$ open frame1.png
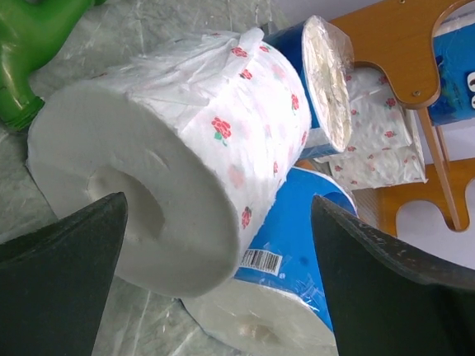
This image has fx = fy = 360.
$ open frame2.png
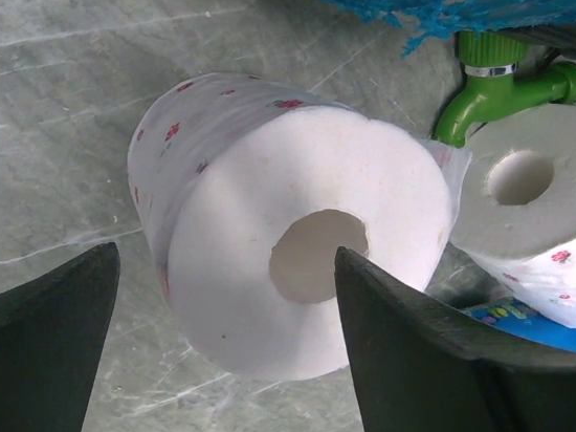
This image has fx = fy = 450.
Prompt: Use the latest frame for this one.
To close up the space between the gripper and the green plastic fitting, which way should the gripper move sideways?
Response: Right.

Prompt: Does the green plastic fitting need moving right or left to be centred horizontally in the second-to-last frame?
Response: Right.

